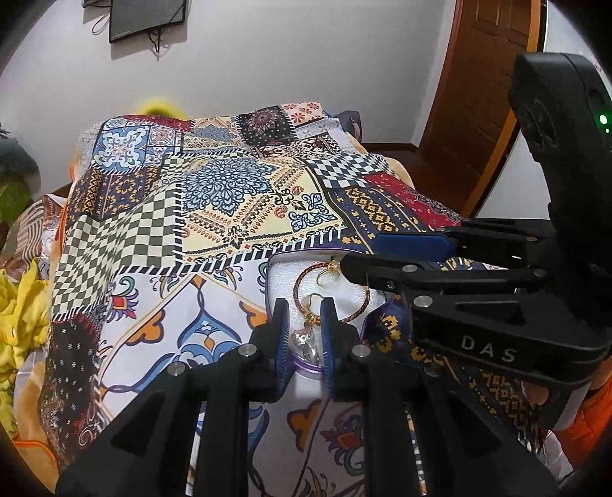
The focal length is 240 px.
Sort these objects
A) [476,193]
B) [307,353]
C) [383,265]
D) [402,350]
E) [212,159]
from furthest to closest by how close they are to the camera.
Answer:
[476,193]
[212,159]
[402,350]
[307,353]
[383,265]

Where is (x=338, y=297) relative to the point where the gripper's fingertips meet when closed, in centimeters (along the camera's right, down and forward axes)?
(2.4, 0.4, 4.7)

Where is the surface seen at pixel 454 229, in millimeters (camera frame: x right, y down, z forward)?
(94, -11, 128)

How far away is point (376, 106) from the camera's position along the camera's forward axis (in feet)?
4.94

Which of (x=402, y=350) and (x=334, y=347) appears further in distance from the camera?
(x=402, y=350)

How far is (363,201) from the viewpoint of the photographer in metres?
0.29

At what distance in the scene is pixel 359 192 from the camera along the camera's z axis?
305 millimetres

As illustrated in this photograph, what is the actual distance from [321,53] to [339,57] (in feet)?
0.45

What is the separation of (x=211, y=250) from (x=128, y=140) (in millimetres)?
419

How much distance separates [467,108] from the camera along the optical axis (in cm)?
125.5

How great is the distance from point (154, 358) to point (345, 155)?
0.42 m

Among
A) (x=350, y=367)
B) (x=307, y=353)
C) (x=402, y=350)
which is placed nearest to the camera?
(x=350, y=367)

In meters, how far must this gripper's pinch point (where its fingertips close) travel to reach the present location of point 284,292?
0.05

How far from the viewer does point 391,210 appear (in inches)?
10.77

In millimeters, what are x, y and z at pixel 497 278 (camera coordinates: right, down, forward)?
(75, 13, 69)

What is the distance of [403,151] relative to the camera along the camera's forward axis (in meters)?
1.93

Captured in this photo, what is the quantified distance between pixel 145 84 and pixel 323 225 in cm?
129.4

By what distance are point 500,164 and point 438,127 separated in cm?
104.2

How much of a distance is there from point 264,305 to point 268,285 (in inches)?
1.05

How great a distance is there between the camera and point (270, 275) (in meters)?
0.18

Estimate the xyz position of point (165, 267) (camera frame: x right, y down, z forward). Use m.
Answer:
(-0.130, 0.019, 0.187)

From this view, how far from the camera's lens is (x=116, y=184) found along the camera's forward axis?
1.071 feet

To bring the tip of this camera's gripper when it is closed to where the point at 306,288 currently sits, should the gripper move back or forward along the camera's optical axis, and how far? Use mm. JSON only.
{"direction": "forward", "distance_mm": 49}

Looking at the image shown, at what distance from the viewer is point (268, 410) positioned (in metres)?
0.12

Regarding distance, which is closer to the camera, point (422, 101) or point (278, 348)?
point (278, 348)

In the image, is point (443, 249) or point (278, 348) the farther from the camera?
point (443, 249)

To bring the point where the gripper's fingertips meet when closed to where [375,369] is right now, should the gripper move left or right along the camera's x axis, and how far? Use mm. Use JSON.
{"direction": "right", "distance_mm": 23}
